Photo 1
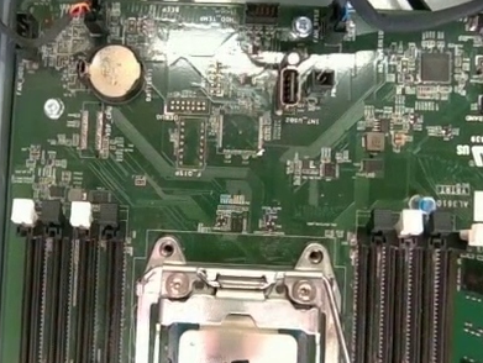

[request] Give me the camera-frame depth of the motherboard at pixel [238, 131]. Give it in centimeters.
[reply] 18.8cm
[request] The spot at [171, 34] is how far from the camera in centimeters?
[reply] 18.9cm
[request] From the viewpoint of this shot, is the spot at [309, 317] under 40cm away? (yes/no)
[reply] Yes
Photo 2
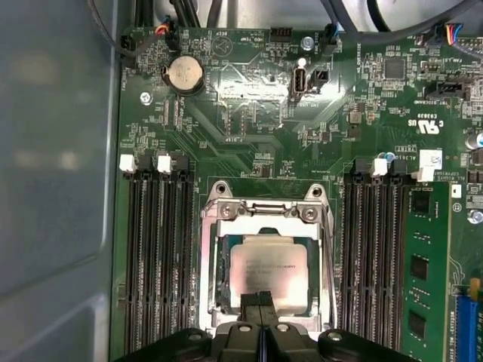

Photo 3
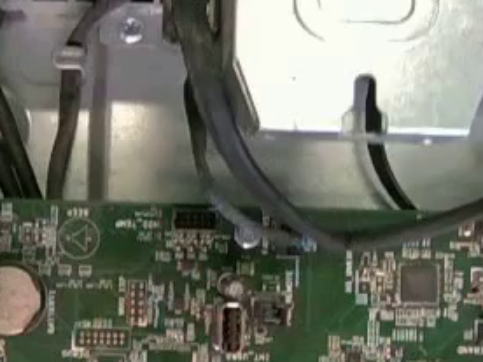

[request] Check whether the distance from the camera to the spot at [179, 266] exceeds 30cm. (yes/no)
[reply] No
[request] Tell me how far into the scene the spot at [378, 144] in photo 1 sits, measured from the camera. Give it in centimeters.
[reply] 19.0cm
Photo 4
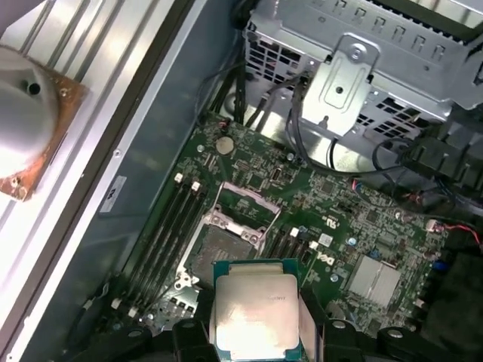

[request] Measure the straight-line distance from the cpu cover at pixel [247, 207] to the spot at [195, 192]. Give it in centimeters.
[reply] 5.9cm
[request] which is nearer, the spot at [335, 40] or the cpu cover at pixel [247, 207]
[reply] The spot at [335, 40]
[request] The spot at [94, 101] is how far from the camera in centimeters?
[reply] 36.3cm
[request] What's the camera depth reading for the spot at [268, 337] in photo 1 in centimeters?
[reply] 17.7cm
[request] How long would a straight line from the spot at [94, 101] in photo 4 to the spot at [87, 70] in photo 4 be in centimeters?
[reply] 4.0cm
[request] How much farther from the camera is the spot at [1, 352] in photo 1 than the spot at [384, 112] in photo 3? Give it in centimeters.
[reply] 4.1cm
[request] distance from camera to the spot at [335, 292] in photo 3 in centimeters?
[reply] 21.4cm
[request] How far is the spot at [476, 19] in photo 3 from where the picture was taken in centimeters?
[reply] 13.9cm
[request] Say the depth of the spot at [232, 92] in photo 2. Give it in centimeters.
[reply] 17.7cm
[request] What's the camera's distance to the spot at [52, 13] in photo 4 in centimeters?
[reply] 36.9cm
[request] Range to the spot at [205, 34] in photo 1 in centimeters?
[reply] 19.0cm
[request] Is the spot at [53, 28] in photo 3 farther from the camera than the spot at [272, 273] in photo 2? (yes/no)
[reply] Yes
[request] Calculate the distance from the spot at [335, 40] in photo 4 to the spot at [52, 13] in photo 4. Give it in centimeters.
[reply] 34.6cm
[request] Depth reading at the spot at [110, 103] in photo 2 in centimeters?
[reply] 17.2cm
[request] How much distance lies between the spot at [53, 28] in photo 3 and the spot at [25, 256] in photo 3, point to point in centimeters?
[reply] 7.6cm
